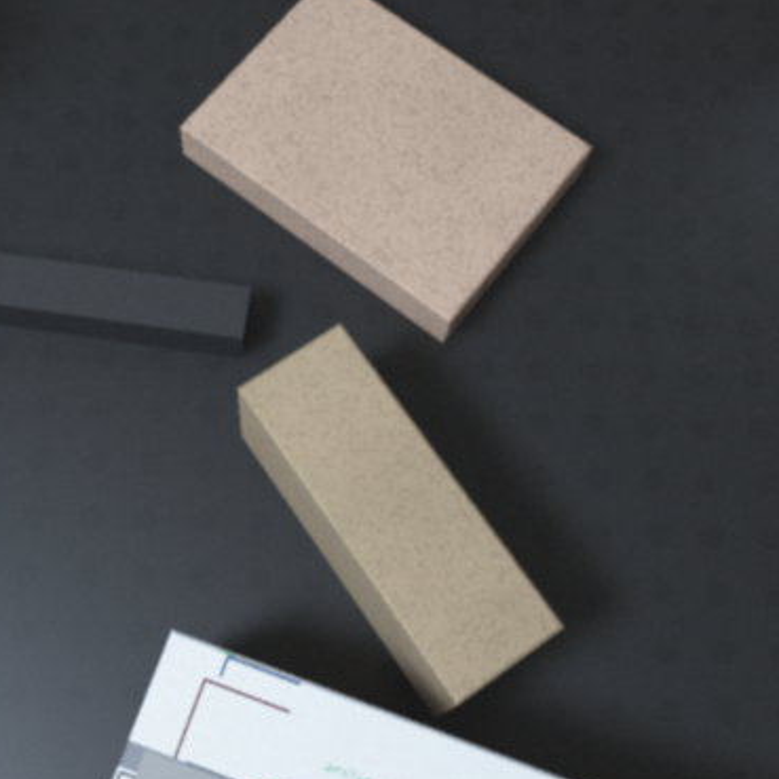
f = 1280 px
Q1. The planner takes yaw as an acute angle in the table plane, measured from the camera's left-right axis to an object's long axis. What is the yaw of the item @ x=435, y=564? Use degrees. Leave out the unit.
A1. 54

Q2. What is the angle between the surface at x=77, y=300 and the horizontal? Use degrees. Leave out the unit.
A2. 0

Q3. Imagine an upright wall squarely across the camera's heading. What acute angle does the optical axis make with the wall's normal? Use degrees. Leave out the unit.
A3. 71

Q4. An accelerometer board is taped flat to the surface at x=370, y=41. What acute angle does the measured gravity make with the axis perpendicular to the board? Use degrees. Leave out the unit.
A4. 0

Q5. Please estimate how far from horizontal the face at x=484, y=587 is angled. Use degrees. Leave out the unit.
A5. 0

